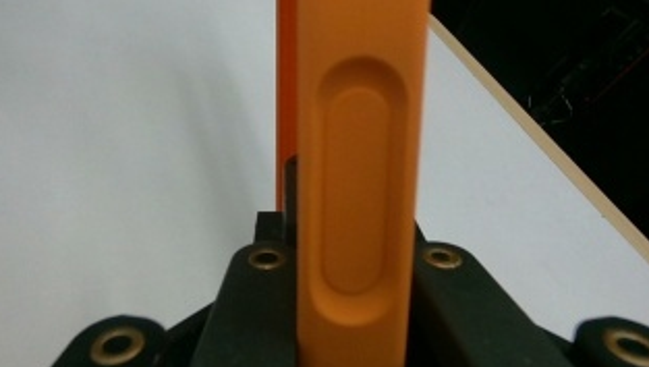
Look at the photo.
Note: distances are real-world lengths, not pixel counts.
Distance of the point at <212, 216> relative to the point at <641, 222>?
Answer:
79.0 inches
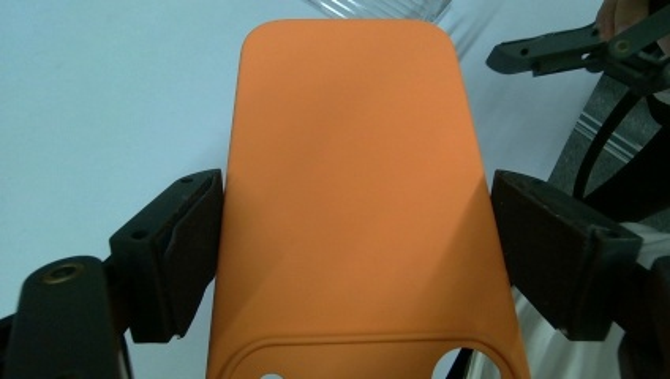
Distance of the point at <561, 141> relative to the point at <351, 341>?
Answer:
11.7 inches
